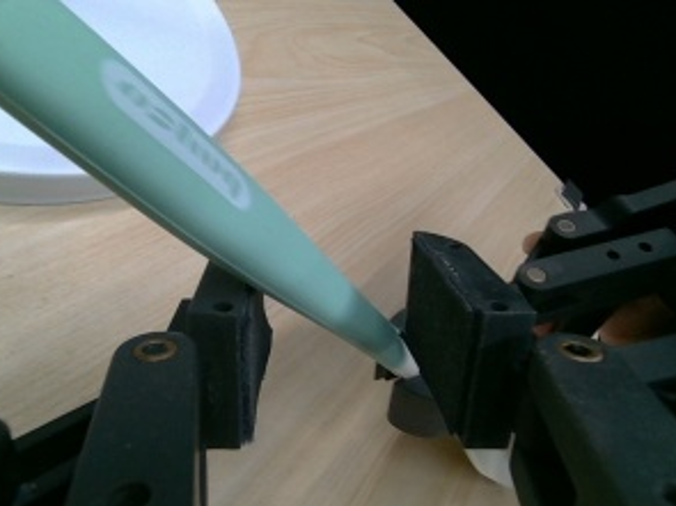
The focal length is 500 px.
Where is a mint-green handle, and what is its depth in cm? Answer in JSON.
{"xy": [19, 46], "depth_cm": 4.5}
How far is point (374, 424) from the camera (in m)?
0.171
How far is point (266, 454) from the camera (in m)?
0.142
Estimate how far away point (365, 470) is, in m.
0.158
